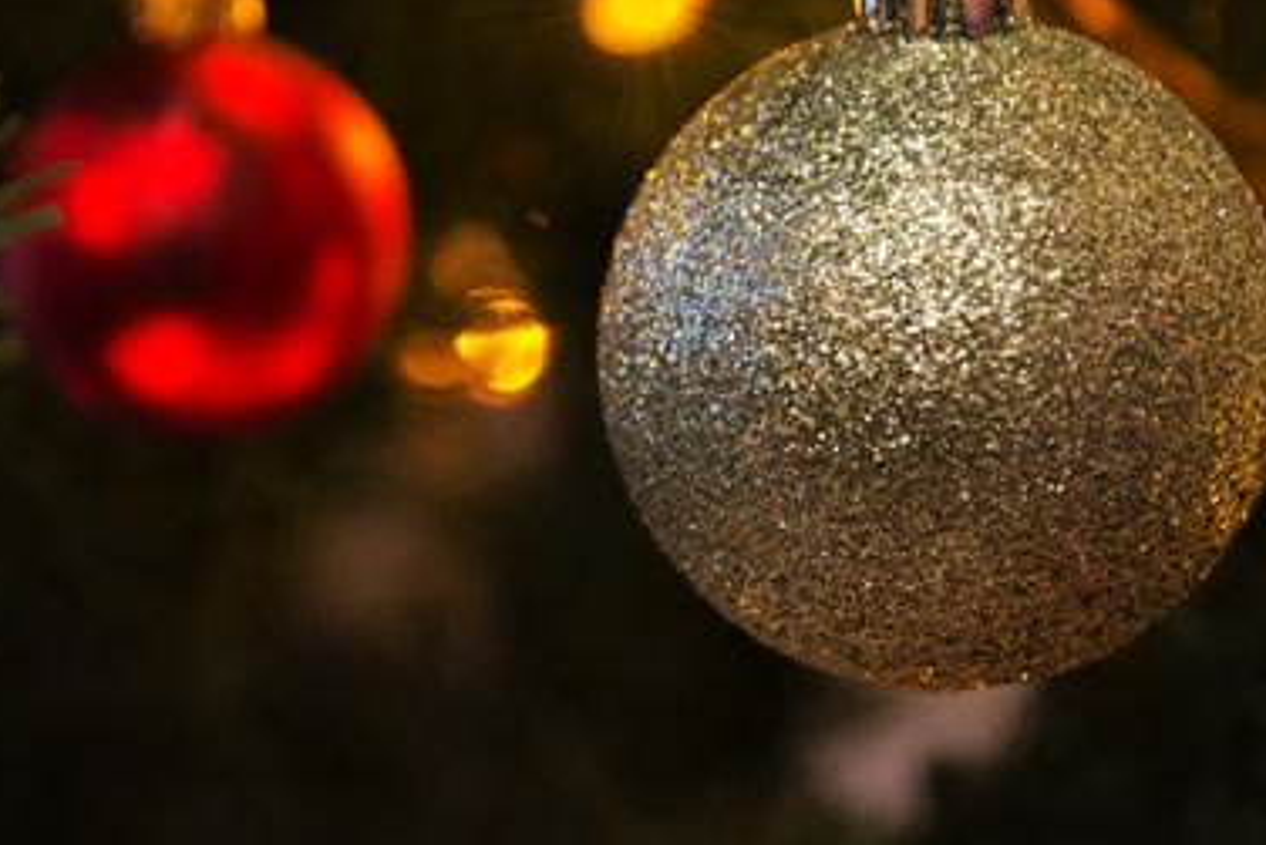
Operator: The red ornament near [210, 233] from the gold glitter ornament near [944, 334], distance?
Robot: 5.4 inches
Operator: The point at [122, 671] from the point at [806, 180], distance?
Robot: 10.5 inches
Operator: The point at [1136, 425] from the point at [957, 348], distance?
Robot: 0.6 inches
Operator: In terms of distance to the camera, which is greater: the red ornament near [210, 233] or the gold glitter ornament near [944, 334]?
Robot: The red ornament
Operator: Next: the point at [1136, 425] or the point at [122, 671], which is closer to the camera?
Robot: The point at [1136, 425]
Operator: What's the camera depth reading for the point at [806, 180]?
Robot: 12.3 inches
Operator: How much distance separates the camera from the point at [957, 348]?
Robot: 12.2 inches
